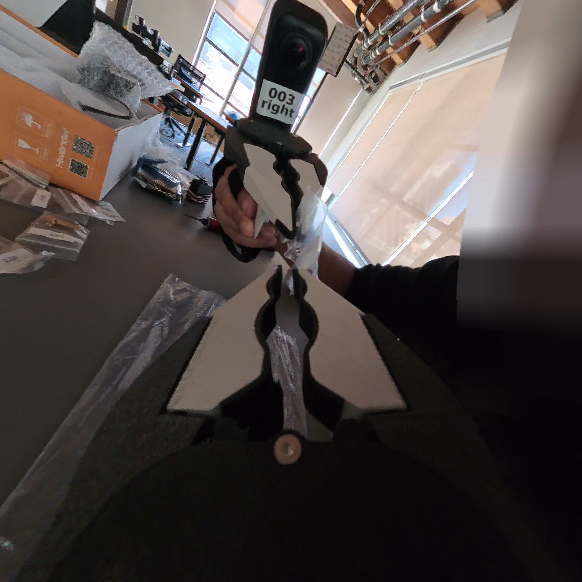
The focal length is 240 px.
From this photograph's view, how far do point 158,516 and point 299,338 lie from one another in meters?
0.296

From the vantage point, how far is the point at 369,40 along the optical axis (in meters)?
3.892

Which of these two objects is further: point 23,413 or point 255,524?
point 23,413

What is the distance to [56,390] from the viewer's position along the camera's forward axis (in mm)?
145

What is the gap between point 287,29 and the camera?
0.179 meters

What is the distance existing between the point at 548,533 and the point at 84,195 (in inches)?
20.93

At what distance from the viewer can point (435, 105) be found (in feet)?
9.813

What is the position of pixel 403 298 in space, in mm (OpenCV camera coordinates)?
(183, 12, 397)

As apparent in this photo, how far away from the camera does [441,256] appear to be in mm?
2030

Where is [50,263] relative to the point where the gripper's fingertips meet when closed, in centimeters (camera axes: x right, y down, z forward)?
(-20.0, -0.8, 5.1)

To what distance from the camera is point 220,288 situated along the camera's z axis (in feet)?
1.036

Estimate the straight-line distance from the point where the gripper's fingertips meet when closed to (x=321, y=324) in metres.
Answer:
0.068

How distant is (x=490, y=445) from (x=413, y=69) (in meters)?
5.451

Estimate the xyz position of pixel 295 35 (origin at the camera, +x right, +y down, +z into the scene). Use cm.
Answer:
(0.3, -19.1, 18.2)

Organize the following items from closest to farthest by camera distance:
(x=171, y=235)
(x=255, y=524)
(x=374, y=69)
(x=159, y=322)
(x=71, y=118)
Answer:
1. (x=255, y=524)
2. (x=159, y=322)
3. (x=71, y=118)
4. (x=171, y=235)
5. (x=374, y=69)

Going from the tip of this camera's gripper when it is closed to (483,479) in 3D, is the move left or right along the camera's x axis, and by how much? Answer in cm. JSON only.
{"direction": "right", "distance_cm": 4.0}

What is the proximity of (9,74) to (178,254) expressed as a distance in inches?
8.02

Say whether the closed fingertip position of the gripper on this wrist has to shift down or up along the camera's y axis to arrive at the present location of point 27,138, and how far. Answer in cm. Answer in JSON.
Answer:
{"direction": "up", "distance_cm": 13.9}

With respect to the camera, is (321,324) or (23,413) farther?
(23,413)

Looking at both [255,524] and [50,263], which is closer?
[255,524]

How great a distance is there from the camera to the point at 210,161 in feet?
12.636

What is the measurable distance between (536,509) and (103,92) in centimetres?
70.8

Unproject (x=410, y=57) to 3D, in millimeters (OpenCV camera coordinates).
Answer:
(2070, -4027, 4216)

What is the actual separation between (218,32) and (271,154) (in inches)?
253.96

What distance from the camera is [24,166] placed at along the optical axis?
0.254m

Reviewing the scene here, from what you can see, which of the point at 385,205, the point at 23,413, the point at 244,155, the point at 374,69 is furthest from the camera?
the point at 374,69

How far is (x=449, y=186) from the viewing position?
2240mm
